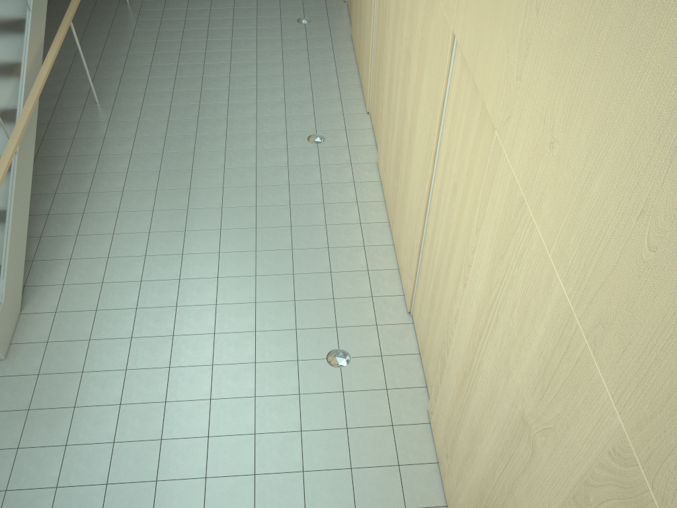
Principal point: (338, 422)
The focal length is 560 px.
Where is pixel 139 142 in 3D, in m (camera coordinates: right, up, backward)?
(-2.11, 2.96, -5.94)

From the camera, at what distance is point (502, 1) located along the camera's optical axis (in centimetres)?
220

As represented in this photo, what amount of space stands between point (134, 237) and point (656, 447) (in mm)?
4857

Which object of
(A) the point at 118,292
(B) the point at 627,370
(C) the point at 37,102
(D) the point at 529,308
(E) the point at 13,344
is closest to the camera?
(B) the point at 627,370

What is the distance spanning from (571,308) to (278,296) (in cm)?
322

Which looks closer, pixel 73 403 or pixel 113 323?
pixel 73 403

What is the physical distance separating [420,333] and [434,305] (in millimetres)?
519

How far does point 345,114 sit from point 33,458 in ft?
16.2

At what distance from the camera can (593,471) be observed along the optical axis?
171cm

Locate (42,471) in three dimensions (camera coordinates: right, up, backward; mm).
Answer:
(-1971, -331, -3742)

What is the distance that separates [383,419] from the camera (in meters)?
4.00

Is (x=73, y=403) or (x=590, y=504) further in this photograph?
(x=73, y=403)

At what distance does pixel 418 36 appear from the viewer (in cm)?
362

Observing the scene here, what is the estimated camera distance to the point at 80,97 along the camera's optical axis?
6.45m

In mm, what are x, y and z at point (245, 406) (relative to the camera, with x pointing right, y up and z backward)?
(-670, 114, -4052)

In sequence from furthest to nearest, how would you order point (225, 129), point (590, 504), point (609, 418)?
point (225, 129), point (590, 504), point (609, 418)

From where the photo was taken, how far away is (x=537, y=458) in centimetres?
213

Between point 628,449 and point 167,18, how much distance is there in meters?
8.84

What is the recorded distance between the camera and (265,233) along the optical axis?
5131 millimetres

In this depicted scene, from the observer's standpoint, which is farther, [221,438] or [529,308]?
[221,438]

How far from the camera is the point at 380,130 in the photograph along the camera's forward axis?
17.8 feet

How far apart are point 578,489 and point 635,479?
1.10 feet

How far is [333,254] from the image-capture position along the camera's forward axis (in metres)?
4.98
